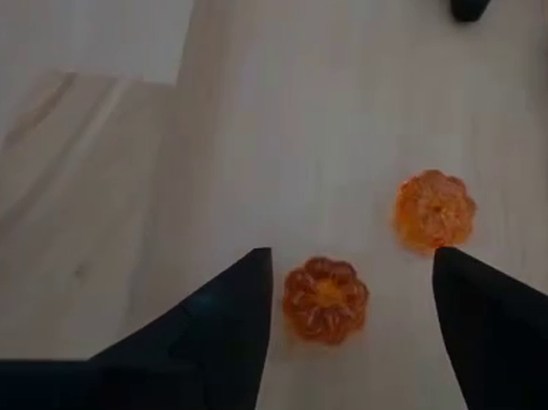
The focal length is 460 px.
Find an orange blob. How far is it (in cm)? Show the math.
Pixel: (325, 294)
Edge pixels: (284, 294), (365, 306)
Span in the image = √((365 − 284)² + (306 − 294)²) = 82 px
Actual span ≈ 2.2 cm
Depth = focal length × actual span / span in the image = 460 × 2.2 / 82 = 12.3 cm
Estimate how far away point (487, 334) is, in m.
0.079
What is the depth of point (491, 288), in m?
0.081
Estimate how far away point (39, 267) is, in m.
0.127
